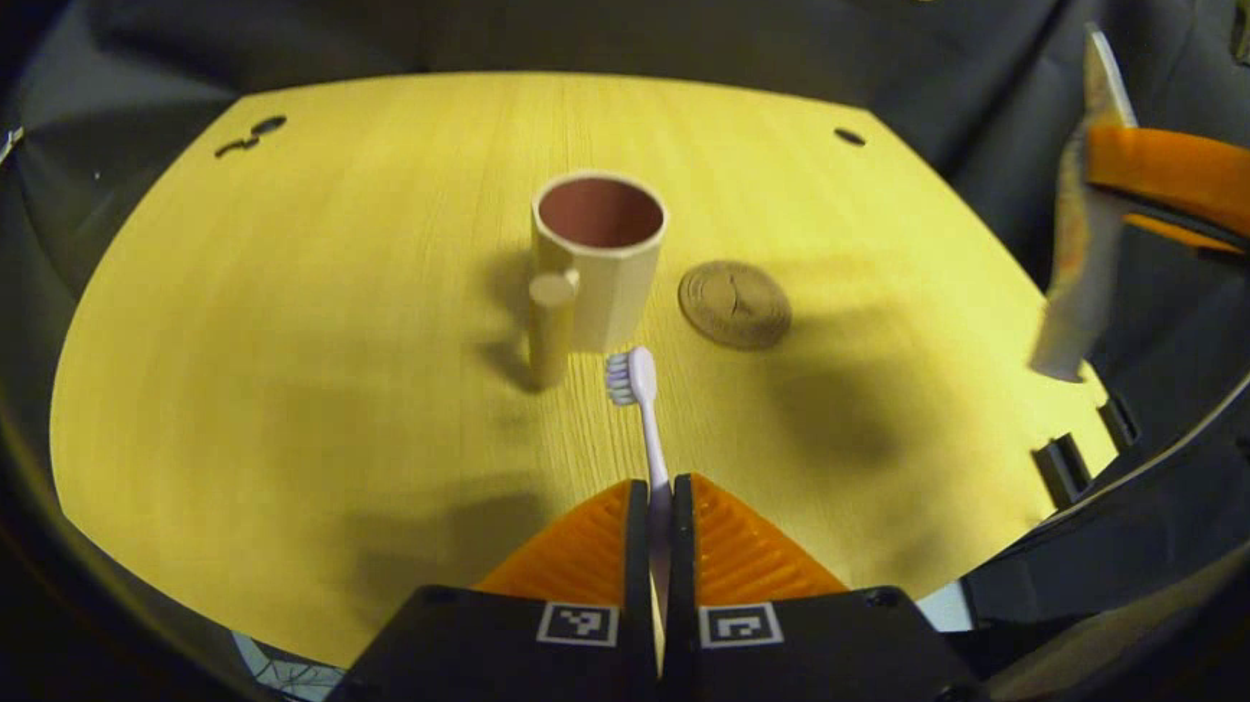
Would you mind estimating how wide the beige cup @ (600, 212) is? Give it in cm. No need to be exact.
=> 6 cm.
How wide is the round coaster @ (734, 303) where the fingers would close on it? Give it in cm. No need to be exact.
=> 9 cm.
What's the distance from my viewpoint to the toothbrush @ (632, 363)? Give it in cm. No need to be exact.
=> 16 cm.
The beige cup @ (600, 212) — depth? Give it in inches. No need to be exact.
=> 11 in.
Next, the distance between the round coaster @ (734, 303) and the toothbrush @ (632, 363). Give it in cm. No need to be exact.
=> 19 cm.
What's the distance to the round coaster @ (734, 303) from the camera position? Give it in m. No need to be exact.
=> 0.34 m.
